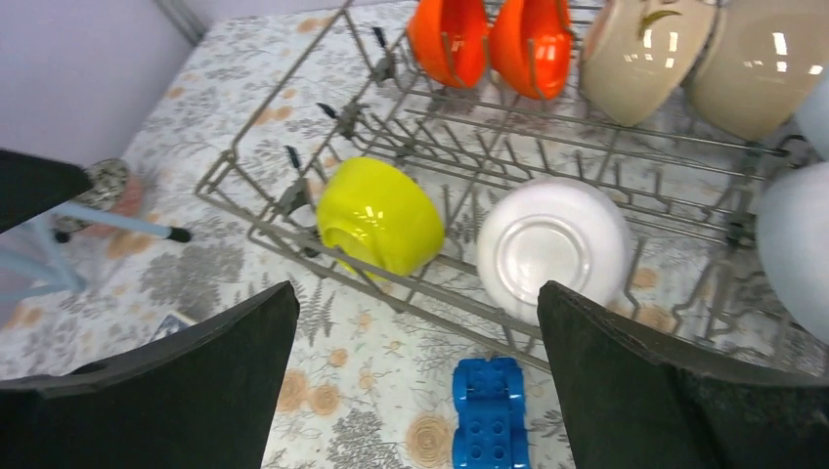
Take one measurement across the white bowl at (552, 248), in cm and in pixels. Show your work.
Real size ~ 10.2 cm
Edges: (477, 270), (628, 225)
Size in pixels = sqrt((628 - 477)**2 + (270 - 225)**2) = 158 px
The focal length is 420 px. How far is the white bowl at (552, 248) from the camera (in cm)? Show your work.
Depth = focal length * real size / size in pixels = 420 * 10.2 / 158 = 27.1 cm
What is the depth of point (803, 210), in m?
0.245
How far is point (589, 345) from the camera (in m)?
0.104
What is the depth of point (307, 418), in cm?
38.6
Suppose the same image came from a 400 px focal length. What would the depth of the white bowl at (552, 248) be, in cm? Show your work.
Depth = focal length * real size / size in pixels = 400 * 10.2 / 158 = 25.8 cm
